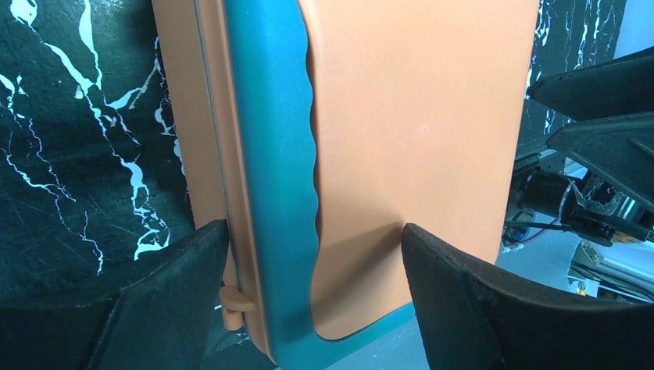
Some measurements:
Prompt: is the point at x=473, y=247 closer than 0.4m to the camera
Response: Yes.

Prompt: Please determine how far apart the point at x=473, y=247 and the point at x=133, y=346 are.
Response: Approximately 0.167m.

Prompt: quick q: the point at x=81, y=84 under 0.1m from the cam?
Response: No.

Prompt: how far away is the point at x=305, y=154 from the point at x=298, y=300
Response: Approximately 0.056m.

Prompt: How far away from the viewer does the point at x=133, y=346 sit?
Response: Approximately 0.071m.

